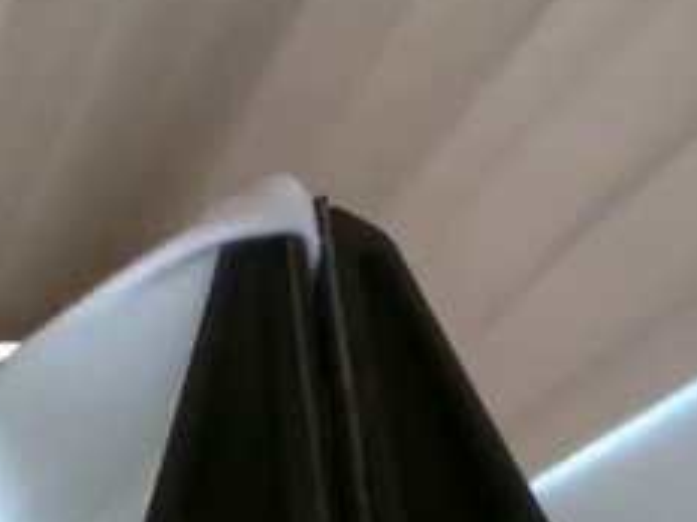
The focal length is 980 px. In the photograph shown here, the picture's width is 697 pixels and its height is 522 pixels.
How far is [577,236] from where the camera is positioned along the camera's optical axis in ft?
3.533

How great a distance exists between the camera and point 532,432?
1333 millimetres

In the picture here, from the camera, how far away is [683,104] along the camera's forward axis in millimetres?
940

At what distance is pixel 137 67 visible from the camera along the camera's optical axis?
1032mm

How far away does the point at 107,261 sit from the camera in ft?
4.146

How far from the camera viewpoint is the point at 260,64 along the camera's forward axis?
992mm

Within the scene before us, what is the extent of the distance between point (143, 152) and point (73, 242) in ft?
0.664

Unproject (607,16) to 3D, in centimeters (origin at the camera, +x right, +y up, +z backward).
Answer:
(22.4, 21.3, -88.9)

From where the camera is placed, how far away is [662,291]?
1.108 m

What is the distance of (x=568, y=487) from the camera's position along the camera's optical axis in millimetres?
1327

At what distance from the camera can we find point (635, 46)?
904mm

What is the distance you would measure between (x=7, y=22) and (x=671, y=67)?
69.4 centimetres

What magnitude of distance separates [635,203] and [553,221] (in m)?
0.083

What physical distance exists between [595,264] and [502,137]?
0.196 m

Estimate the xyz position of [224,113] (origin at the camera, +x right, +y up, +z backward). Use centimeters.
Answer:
(-13.4, 15.8, -104.7)

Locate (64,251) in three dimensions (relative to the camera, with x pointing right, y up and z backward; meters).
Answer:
(-0.376, 0.011, -1.266)

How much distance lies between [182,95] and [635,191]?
478 millimetres
